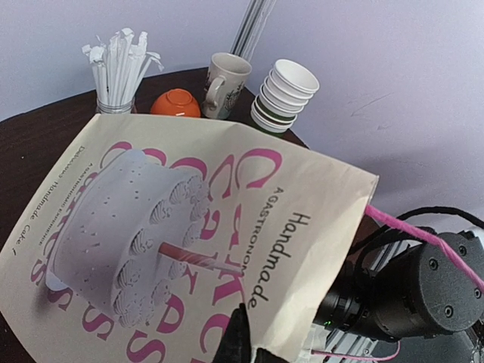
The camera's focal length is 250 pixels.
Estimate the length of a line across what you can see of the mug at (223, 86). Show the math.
True size: about 7.9 cm
Edge pixels: (205, 82), (241, 91)
Apparent size = sqrt((241 - 205)^2 + (91 - 82)^2) = 37 px
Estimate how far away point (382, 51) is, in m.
0.463
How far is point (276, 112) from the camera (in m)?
0.436
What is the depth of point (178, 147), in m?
0.171
